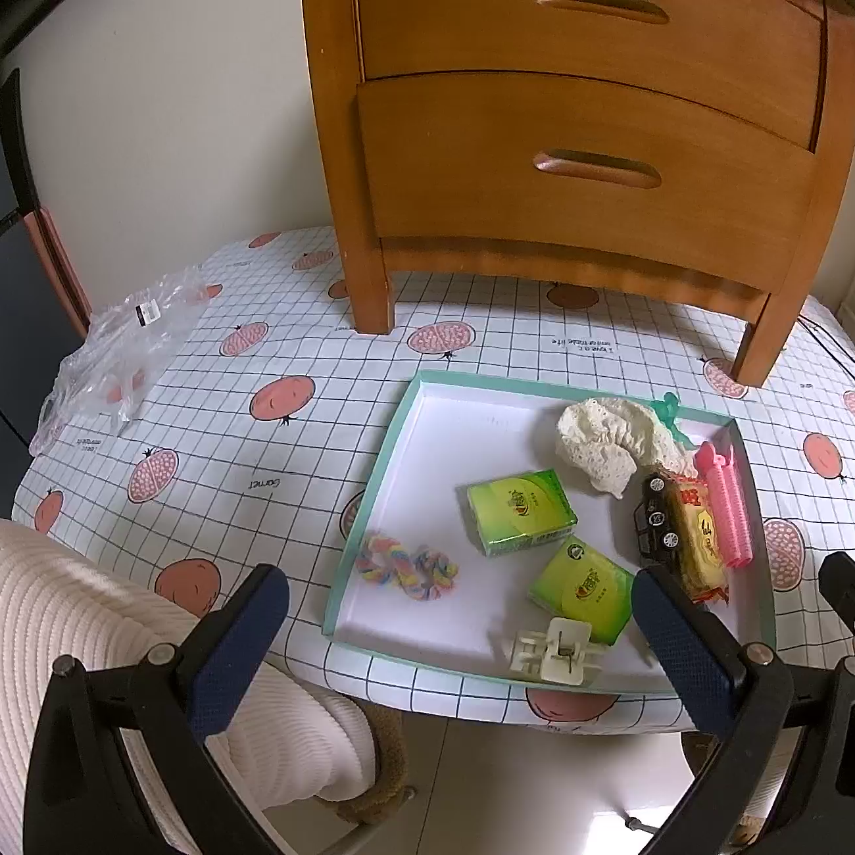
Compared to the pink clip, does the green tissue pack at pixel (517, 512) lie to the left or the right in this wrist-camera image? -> Left
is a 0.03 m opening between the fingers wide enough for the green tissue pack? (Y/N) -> N
